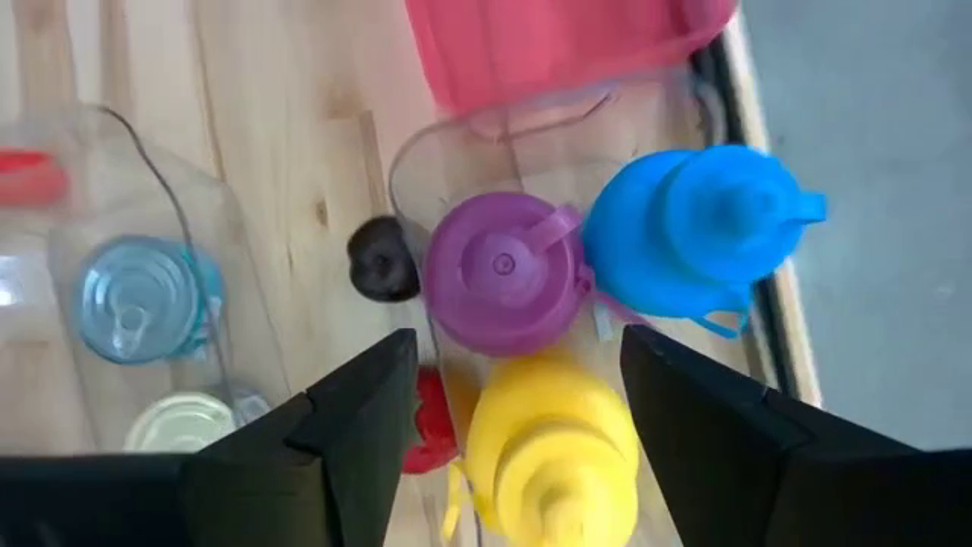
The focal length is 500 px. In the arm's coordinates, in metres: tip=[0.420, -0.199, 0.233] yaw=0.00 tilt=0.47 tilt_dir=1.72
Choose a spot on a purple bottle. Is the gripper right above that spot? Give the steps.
Purple bottle: at (504, 274)
Spot straight below the gripper: (528, 344)
Gap right in the picture ≈ -0.008 m
Gap up in the picture ≈ 0.023 m
Picture right, in the arm's axes = (cos(yaw), sin(yaw)) = (cos(0.00), sin(0.00)) = (1.000, 0.000)
Picture up, in the arm's axes = (-sin(yaw), cos(yaw)) = (0.000, 1.000)
Move = gap right × picture right + gap up × picture up = -0.008 × (1.000, 0.000) + 0.023 × (0.000, 1.000) = (-0.008, 0.023) m
Goal = tip + move = (0.420, -0.199) + (-0.008, 0.023) = (0.412, -0.176) m
Length of the move = √((-0.008)² + 0.023²) = 0.024 m
Lined up (within 0.02 m)? 0.024 ≥ 0.02, so no
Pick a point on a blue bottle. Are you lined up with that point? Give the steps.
Blue bottle: at (691, 228)
Spot straight below the gripper: (528, 344)
Gap right in the picture ≈ 0.053 m
Gap up in the picture ≈ 0.039 m
Picture right, in the arm's axes = (cos(yaw), sin(yaw)) = (cos(0.00), sin(0.00)) = (1.000, 0.000)
Picture up, in the arm's axes = (-sin(yaw), cos(yaw)) = (0.000, 1.000)
Move = gap right × picture right + gap up × picture up = 0.053 × (1.000, 0.000) + 0.039 × (0.000, 1.000) = (0.053, 0.039) m
Goal = tip + move = (0.420, -0.199) + (0.053, 0.039) = (0.473, -0.160) m
Length of the move = √(0.053² + 0.039²) = 0.066 m
Lined up (within 0.02 m)? 0.066 ≥ 0.02, so no
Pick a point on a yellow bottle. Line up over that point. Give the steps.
Yellow bottle: at (550, 441)
Spot straight below the gripper: (528, 344)
Gap right in the picture ≈ 0.007 m
Gap up in the picture ≈ -0.031 m
Picture right, in the arm's axes = (cos(yaw), sin(yaw)) = (cos(0.00), sin(0.00)) = (1.000, 0.000)
Picture up, in the arm's axes = (-sin(yaw), cos(yaw)) = (0.000, 1.000)
Move = gap right × picture right + gap up × picture up = 0.007 × (1.000, 0.000) + (-0.031) × (0.000, 1.000) = (0.007, -0.031) m
Goal = tip + move = (0.420, -0.199) + (0.007, -0.031) = (0.427, -0.230) m
Length of the move = √(0.007² + (-0.031)²) = 0.032 m
Lined up already (within 0.02 m)? 0.032 ≥ 0.02, so no
